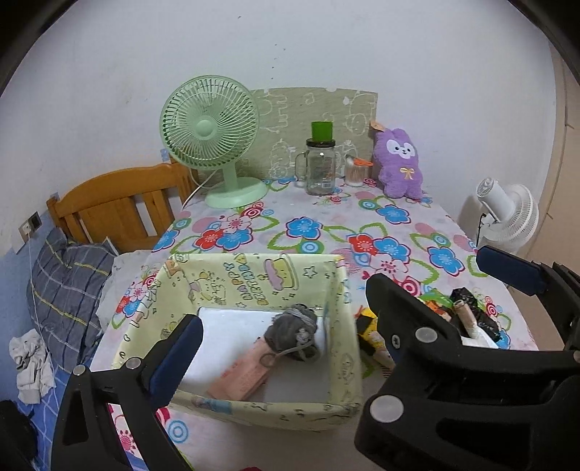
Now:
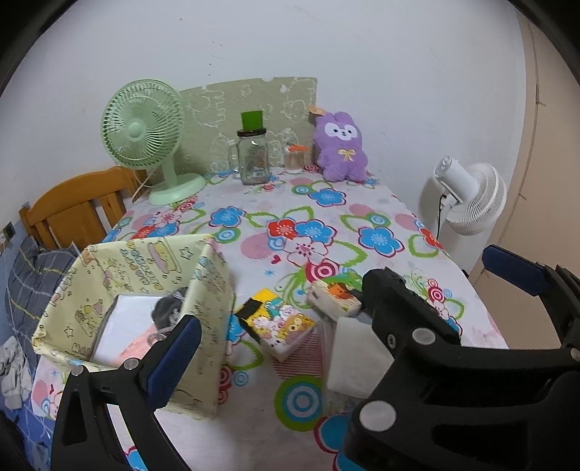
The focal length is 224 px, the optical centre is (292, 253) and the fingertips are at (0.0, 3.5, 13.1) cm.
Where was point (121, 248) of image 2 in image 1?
[226, 261]
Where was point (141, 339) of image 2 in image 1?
[248, 358]
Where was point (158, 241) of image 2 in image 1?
[280, 258]
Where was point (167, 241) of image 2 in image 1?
[291, 259]
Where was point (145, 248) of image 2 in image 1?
[260, 264]
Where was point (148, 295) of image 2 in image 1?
[243, 310]
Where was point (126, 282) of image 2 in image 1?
[219, 296]
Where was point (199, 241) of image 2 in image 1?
[327, 262]
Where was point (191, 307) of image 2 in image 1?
[348, 330]
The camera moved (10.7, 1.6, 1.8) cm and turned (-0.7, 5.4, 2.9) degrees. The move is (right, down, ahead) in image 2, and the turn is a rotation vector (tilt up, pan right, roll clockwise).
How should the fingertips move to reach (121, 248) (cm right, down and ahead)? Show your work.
Match in image 1: (226, 261)
Lens distortion: too large to triangulate
Depth ~ 20.3 cm
Right of the camera ~ -19.8 cm
Down from the camera ~ -0.6 cm
From the fingertips = (right, down, depth) - fingertips = (-19.8, -0.6, 20.3) - (0.0, 3.5, 13.1) = (-19.8, -4.1, 7.2) cm
Is that point where the fingertips would close? no
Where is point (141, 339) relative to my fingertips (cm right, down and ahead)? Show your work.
Match in image 1: (248, 358)
Lens distortion: too large to triangulate
Depth ~ 19.4 cm
Right of the camera ~ -16.8 cm
Down from the camera ~ 9.6 cm
From the fingertips = (right, down, depth) - fingertips = (-16.8, 9.6, 19.4) - (0.0, 3.5, 13.1) = (-16.8, 6.1, 6.3) cm
Is that point where the fingertips would close? no
